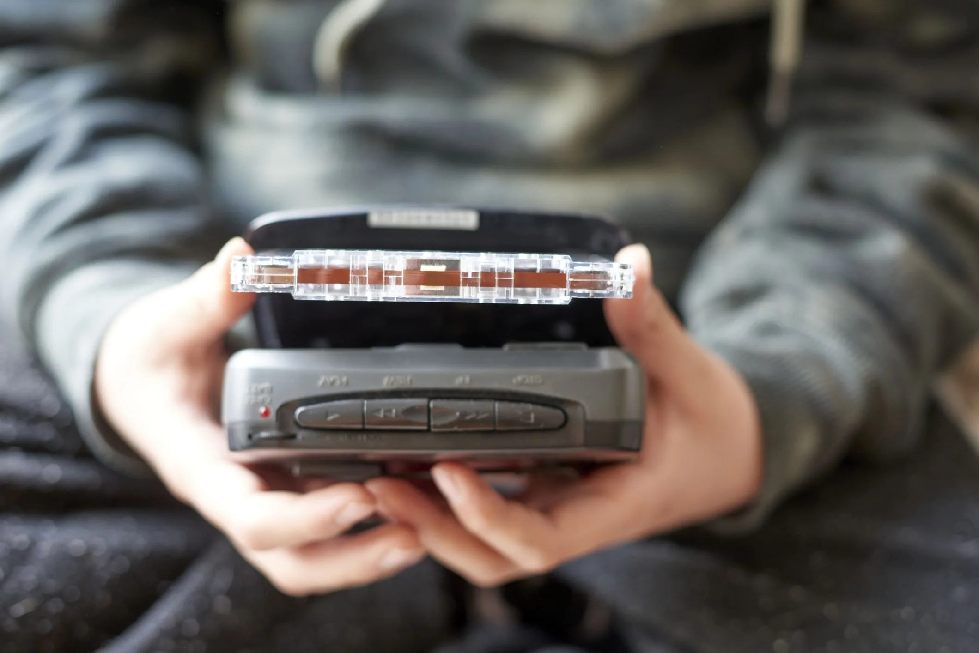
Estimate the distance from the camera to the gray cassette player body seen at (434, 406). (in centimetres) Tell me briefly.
Depth: 30.8 centimeters.
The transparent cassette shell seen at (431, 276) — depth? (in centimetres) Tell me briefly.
28.6 centimeters, roughly.
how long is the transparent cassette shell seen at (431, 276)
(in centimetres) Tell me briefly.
Maybe 9.8 centimeters.
